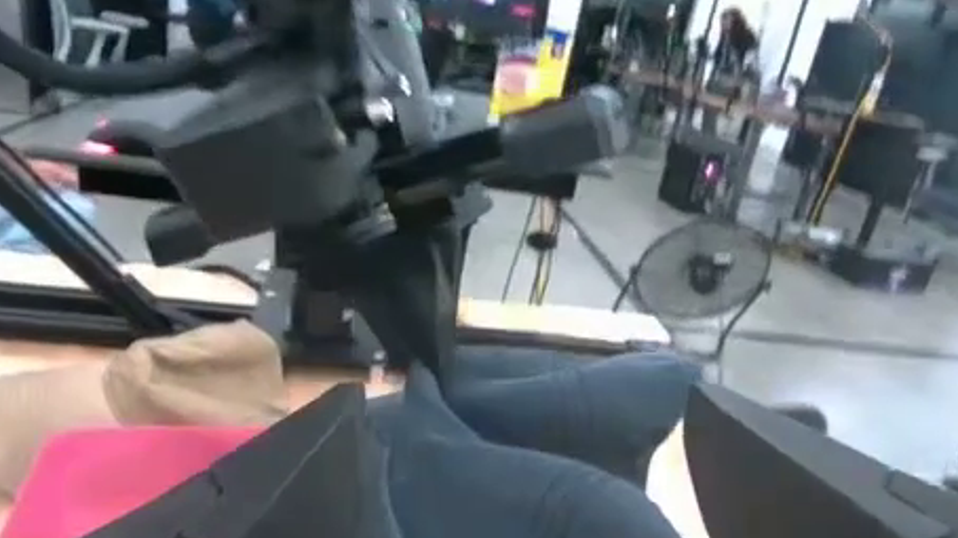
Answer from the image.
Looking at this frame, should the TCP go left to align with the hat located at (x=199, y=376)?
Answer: yes
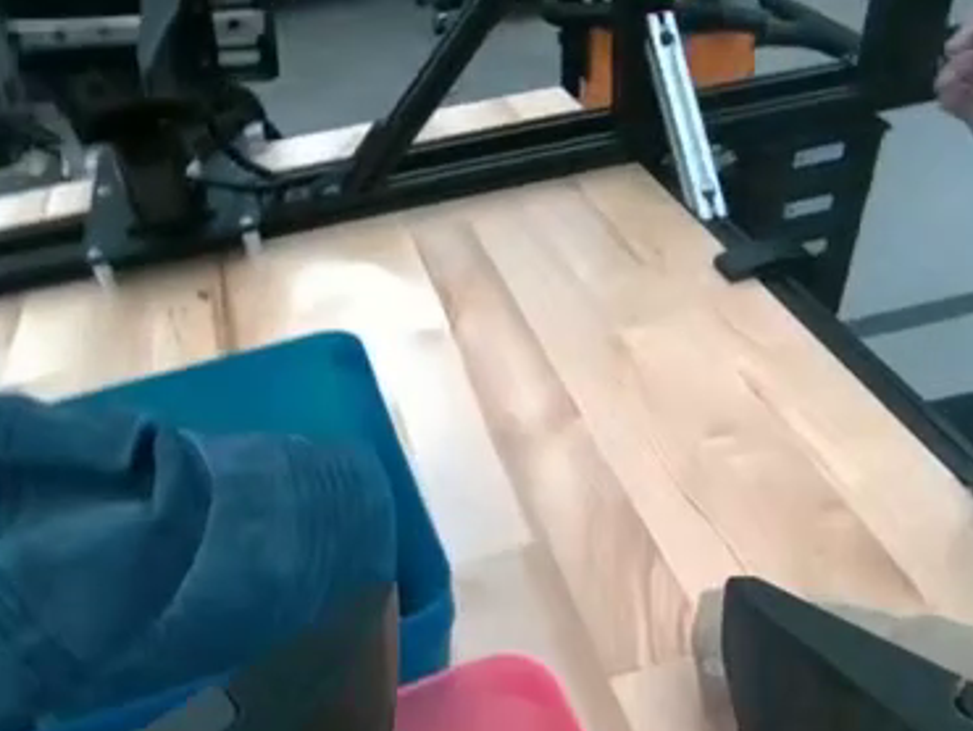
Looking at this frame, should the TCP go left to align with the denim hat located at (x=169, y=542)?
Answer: yes
